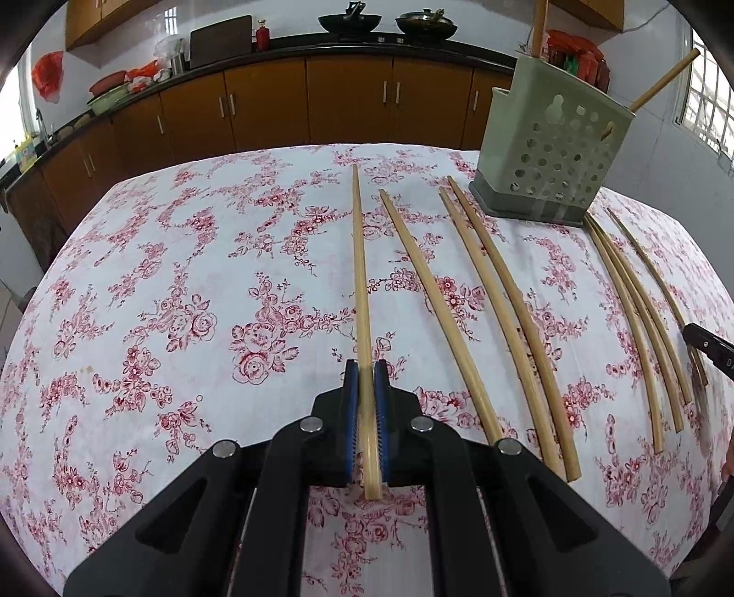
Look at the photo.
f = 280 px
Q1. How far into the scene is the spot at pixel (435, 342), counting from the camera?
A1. Maybe 0.14 meters.

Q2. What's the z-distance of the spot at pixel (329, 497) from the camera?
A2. Depth: 0.09 meters.

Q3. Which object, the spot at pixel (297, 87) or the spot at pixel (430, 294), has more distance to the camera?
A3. The spot at pixel (297, 87) is the farther one.

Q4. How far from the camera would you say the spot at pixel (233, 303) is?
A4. 0.15 meters from the camera.

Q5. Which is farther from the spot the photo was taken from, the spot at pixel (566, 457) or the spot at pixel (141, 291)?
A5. My answer is the spot at pixel (141, 291).

